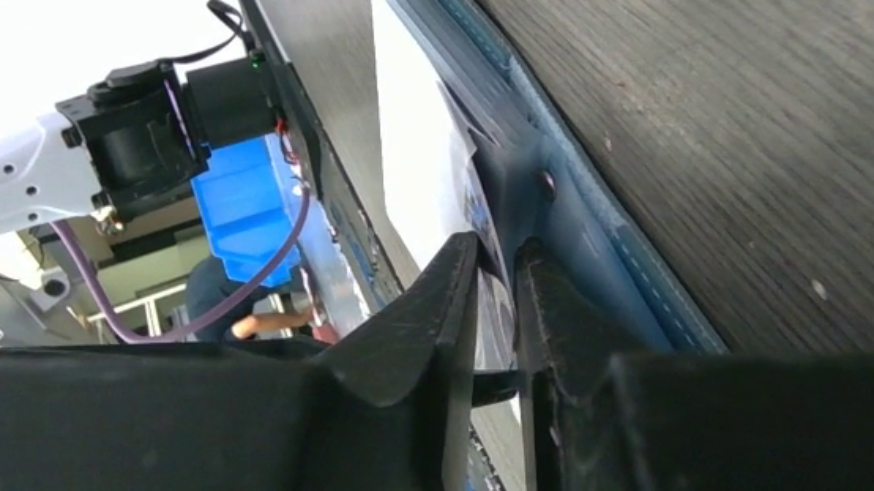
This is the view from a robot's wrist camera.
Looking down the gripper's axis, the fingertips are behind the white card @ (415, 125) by 2.7 centimeters.
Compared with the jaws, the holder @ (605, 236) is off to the right.
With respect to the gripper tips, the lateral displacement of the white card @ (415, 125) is 1.8 centimeters to the left.
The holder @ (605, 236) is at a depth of 12.0 centimeters.
